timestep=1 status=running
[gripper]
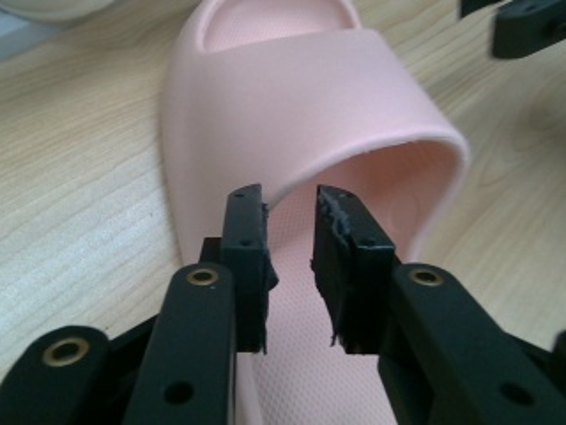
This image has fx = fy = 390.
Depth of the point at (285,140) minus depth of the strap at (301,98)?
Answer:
-0.02 m
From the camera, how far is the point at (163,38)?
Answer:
0.20 m
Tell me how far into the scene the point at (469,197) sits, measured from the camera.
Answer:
0.23 m
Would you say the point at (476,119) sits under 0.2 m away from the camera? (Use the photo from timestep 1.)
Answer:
no
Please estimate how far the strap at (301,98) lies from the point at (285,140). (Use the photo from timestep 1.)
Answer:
0.03 m
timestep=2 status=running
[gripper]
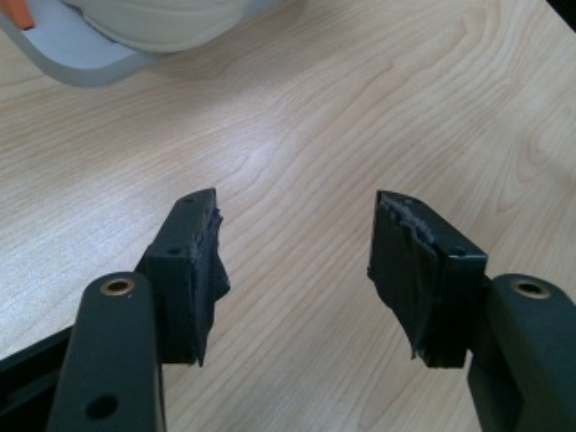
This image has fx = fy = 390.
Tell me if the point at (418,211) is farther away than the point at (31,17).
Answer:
no
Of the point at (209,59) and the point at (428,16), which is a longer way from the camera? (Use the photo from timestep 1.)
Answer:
the point at (428,16)
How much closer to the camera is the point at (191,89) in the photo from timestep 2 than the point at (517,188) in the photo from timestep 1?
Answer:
0.05 m
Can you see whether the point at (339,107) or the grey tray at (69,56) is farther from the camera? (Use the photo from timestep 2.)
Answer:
the point at (339,107)
